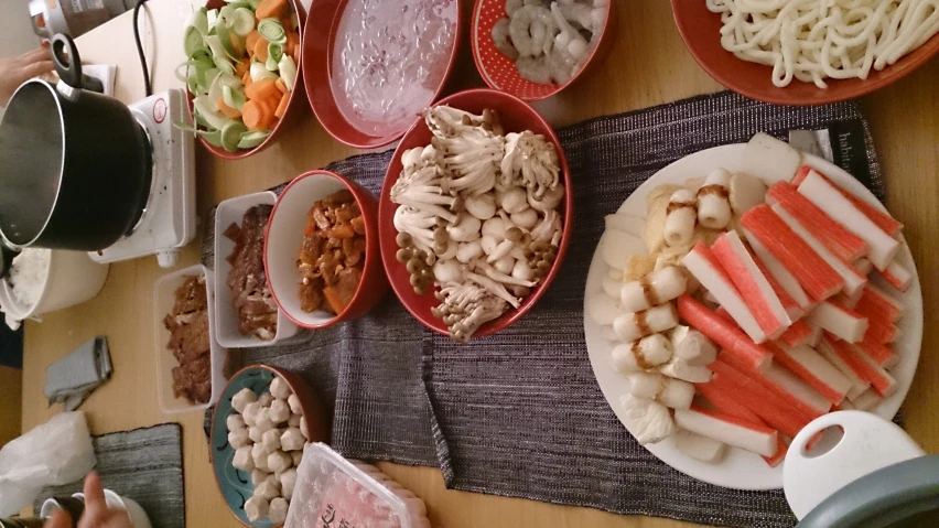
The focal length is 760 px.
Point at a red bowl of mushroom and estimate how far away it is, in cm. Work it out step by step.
Location: (475, 214)
Endpoints: (455, 337), (495, 90)
Apparent size = sqrt((495 - 455)^2 + (337 - 90)^2) = 250 px
True size ≈ 19.7 cm
Distance = focal length * true size / apparent size = 760 * 19.7 / 250 = 59.9 cm
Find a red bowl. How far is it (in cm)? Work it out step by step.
Location: (387, 207)
Endpoints: (424, 324), (510, 95)
Apparent size = sqrt((510 - 424)^2 + (324 - 95)^2) = 245 px
True size ≈ 19.9 cm
Distance = focal length * true size / apparent size = 760 * 19.9 / 245 = 61.7 cm
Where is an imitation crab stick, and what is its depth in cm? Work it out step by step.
Location: (857, 203)
Endpoints: (798, 170), (900, 229)
Apparent size = sqrt((900 - 798)^2 + (229 - 170)^2) = 118 px
True size ≈ 7.6 cm
Distance = focal length * true size / apparent size = 760 * 7.6 / 118 = 48.9 cm
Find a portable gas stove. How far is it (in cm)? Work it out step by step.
Location: (165, 184)
Endpoints: (161, 266), (176, 89)
Apparent size = sqrt((176 - 161)^2 + (266 - 89)^2) = 178 px
True size ≈ 19.6 cm
Distance = focal length * true size / apparent size = 760 * 19.6 / 178 = 83.7 cm
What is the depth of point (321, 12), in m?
0.737
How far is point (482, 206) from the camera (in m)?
0.603
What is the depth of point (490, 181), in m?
0.601
